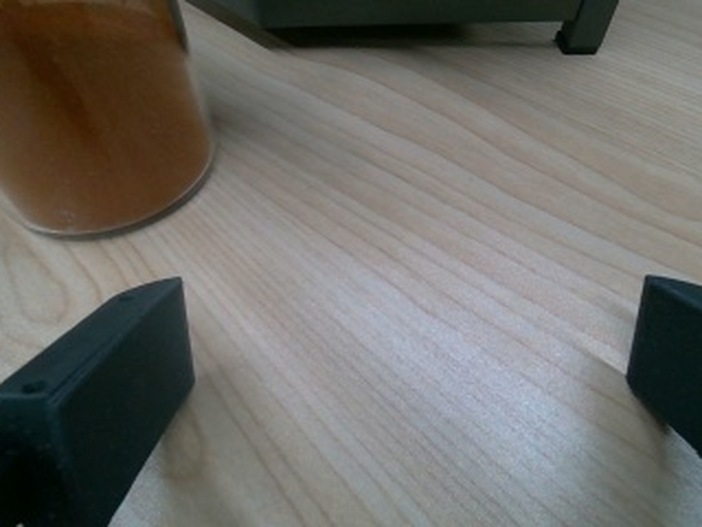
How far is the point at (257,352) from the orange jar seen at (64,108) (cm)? About 4.8 cm apart.
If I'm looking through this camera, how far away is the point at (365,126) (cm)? Depth: 11.5 cm.
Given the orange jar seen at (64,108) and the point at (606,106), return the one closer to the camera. The closer one is the orange jar seen at (64,108).
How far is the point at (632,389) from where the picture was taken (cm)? About 7.3 cm.
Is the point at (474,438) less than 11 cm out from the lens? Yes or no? yes
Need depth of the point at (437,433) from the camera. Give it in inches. That's 2.7 in.
